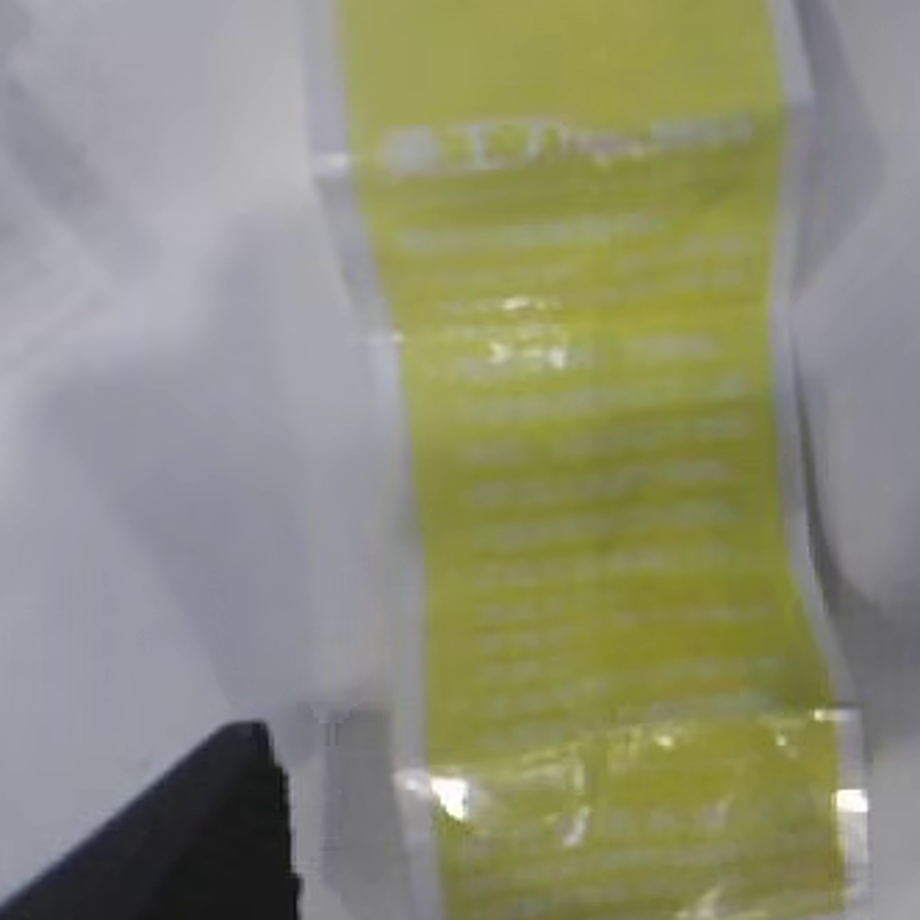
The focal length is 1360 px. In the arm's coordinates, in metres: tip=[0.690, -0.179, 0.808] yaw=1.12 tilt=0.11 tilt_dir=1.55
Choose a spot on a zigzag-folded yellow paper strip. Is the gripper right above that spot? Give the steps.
Zigzag-folded yellow paper strip: pixel (597, 500)
Spot straight below the gripper: (643, 757)
Error right in the image ≈ -0.003 m
Error up in the image ≈ 0.021 m
Image right, in the arm's axes = (cos(yaw), sin(yaw)) = (cos(1.12), sin(1.12)) = (0.436, 0.900)
Image up, in the arm's axes = (-sin(yaw), cos(yaw)) = (-0.900, 0.436)
Move = error right × image right + error up × image up = -0.003 × (0.436, 0.900) + 0.021 × (-0.900, 0.436) = (-0.020, 0.006) m
Goal = tip + move = (0.690, -0.179) + (-0.020, 0.006) = (0.670, -0.173) m
Length of the move = √((-0.020)² + 0.006²) = 0.021 m
Lined up (within 0.02 m)? 0.021 ≥ 0.02, so no
